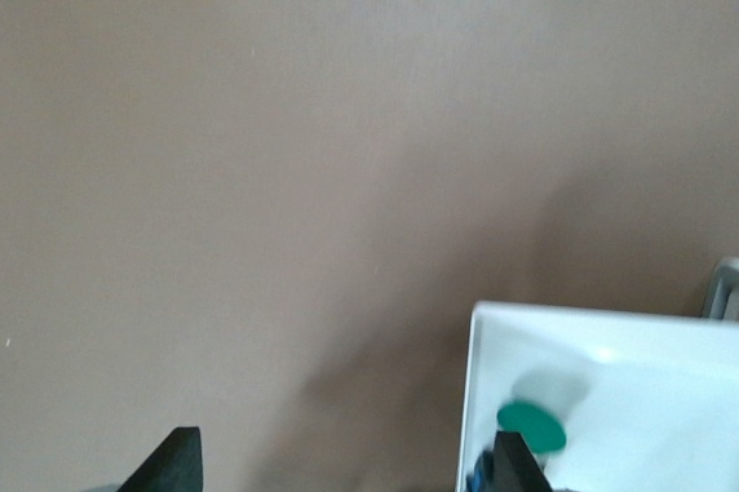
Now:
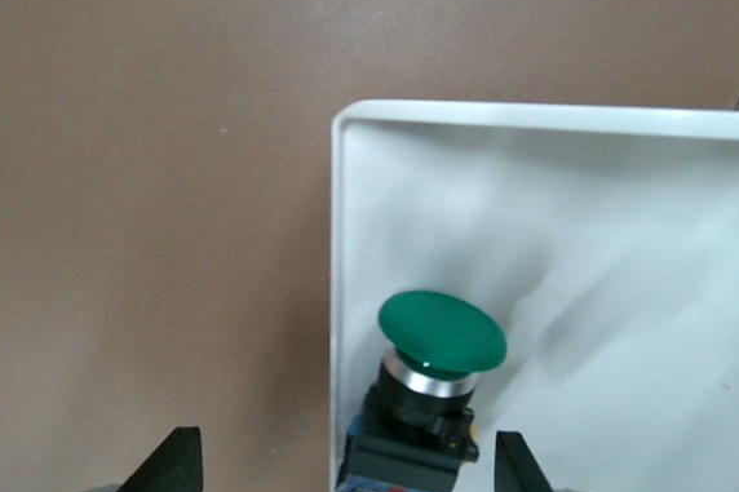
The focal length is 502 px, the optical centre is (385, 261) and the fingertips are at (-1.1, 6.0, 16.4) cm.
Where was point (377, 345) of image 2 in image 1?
[494, 426]
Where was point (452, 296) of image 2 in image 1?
[537, 406]
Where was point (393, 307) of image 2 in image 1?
[505, 412]
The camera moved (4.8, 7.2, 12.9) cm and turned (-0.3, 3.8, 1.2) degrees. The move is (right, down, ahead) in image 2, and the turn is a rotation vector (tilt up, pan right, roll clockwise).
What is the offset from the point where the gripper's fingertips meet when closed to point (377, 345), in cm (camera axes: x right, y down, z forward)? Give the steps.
Same point in image 1: (494, 426)
Lens distortion: small
With the camera's turn undone = (494, 426) rotated by (0.3, -3.8, -1.2) degrees = (463, 419)
Parallax in x = 463 − 377 = 86 px
Pixels from centre = 463 − 385 = 78 px
Depth = (focal length × move right − pixels from centre × move ahead) / parallax = (502 × 4.8 − 78 × 12.9) / 86 = (2409.6 − 1006.2) / 86 = 1403.4 / 86 = 16.3 cm
Right of the camera = (x − centre x) × depth / focal length = (377 − 385) × 16.3 / 502 = -0.3 cm
Down from the camera = (y − centre y) × depth / focal length = (345 − 261) × 16.3 / 502 = 2.7 cm
Offset = (right, down, depth) − fingertips = (-0.3, 2.7, 16.3) − (-1.1, 6.0, 16.4) = (0.8, -3.3, -0.1) cm
Would closing now pinch that exact spot? no
